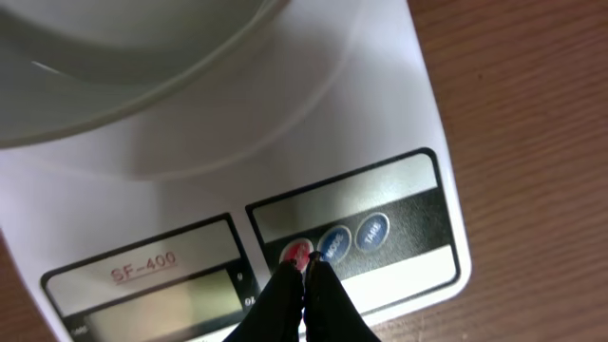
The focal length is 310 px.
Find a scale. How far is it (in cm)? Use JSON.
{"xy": [283, 164], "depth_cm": 10.3}
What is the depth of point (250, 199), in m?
0.104
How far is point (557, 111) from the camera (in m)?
0.130
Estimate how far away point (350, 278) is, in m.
0.113
